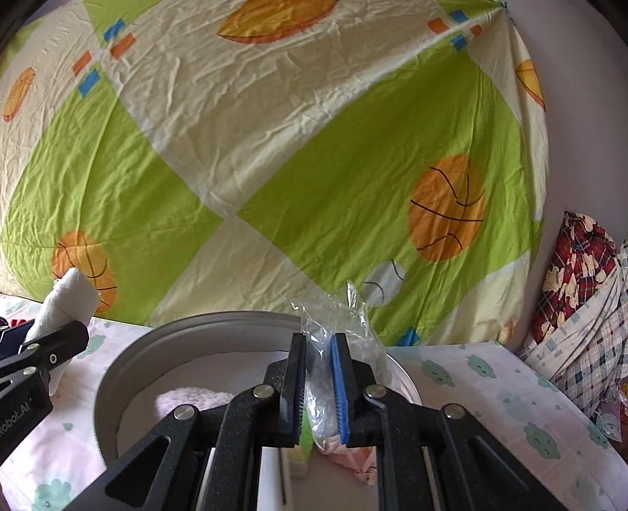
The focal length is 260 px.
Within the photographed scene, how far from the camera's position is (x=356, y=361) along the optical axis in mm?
98

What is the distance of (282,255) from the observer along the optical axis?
0.336 metres

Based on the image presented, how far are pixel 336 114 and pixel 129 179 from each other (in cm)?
26.6

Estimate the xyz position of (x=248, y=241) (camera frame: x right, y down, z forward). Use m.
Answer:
(-0.083, -0.018, 0.321)

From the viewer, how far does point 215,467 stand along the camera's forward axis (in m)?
0.041

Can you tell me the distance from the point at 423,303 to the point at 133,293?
44.2cm

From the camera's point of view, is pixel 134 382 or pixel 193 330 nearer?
pixel 134 382

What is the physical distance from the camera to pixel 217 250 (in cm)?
31.5

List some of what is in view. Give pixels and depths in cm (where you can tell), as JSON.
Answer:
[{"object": "clear plastic bag", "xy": [320, 360]}, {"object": "round metal tray", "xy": [112, 376], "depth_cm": 14.6}]

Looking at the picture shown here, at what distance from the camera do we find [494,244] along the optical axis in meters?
0.347

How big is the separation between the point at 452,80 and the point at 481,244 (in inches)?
10.47

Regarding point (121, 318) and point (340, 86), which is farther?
point (121, 318)

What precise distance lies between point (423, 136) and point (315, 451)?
387 millimetres

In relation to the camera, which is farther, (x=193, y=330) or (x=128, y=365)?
(x=193, y=330)

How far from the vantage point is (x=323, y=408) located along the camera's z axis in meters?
0.102

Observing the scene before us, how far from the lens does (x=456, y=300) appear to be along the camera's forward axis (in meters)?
0.369

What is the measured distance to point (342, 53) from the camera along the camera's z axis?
10.13 inches

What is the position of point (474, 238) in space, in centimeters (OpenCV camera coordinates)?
(25.0, -3.1, 34.6)
